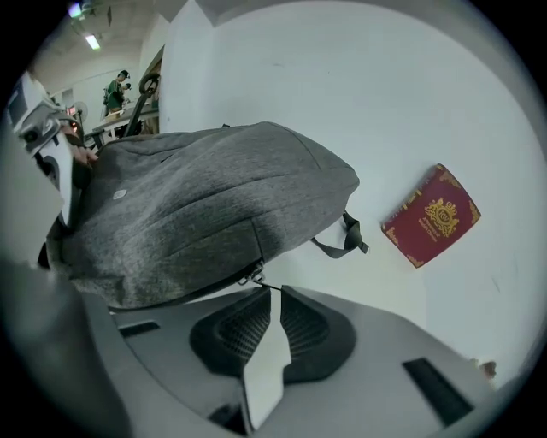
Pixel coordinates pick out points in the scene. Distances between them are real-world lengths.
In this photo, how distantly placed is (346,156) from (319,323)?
15.42 inches

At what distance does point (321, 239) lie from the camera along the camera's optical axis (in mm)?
207

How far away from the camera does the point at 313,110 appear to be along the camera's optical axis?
0.999 feet

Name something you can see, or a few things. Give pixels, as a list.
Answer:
- dark red booklet [431, 216]

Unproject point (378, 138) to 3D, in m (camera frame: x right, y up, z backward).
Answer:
(0.260, 0.208, -0.240)

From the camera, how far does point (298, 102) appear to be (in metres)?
0.314

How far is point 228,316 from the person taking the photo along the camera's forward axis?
0.054 meters

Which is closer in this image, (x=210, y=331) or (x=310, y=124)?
(x=210, y=331)

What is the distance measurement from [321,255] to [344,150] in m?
0.305

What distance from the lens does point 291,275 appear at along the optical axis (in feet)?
0.512

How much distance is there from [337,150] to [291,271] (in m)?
0.350

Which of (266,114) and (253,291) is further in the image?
(266,114)

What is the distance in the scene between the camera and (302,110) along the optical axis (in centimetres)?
32.2

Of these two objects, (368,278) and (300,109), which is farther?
(300,109)

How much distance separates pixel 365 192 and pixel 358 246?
0.188 m

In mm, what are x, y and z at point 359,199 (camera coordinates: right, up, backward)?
(242, 61, -329)

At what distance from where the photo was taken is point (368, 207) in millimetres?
324

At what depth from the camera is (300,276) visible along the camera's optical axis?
157 mm
